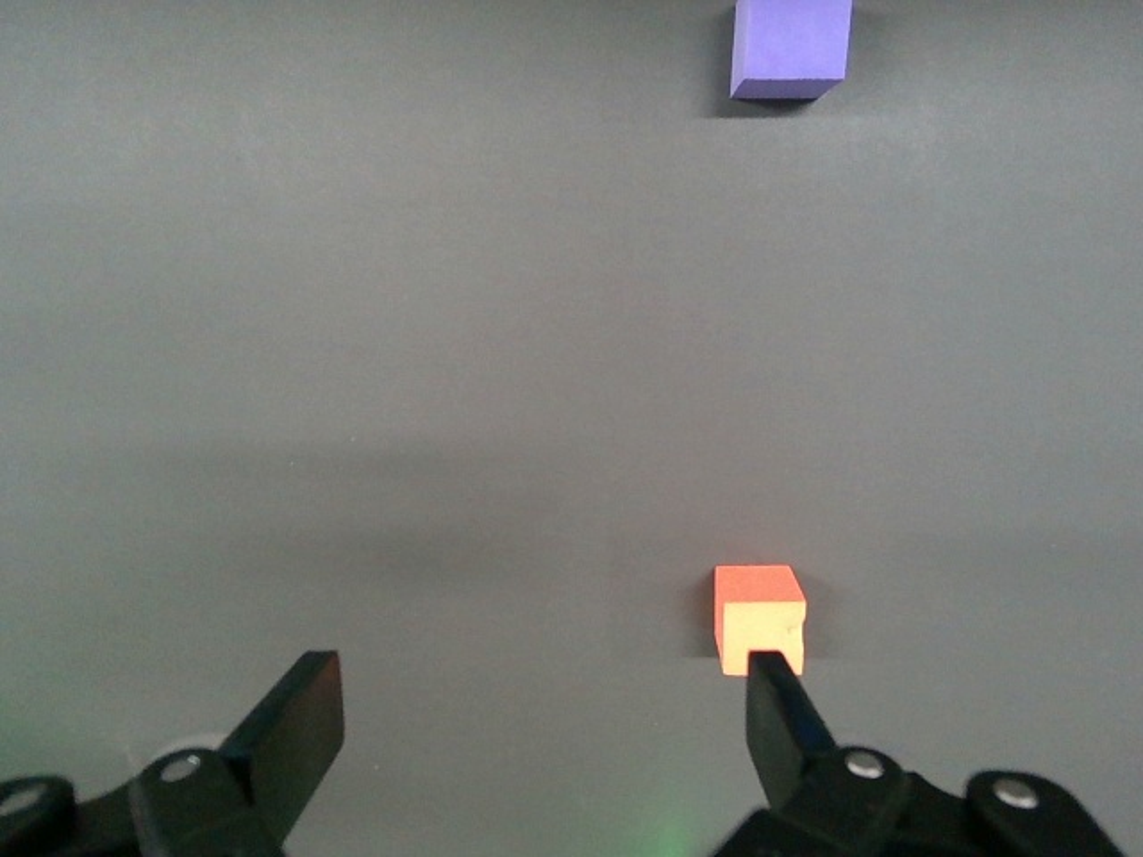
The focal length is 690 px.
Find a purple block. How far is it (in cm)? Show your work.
Pixel: (792, 43)
Edges: (734, 49), (847, 49)
Apparent size = 847 - 734 = 113 px
True size ≈ 6.8 cm
Distance from the camera = focal length · true size / apparent size = 690 · 6.8 / 113 = 41.5 cm
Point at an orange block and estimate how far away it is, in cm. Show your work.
Pixel: (759, 602)
Edges: (715, 621), (802, 621)
Apparent size = 802 - 715 = 87 px
True size ≈ 6.4 cm
Distance from the camera = focal length · true size / apparent size = 690 · 6.4 / 87 = 50.8 cm
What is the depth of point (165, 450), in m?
0.580
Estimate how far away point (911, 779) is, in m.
0.112
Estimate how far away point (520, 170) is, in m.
0.501
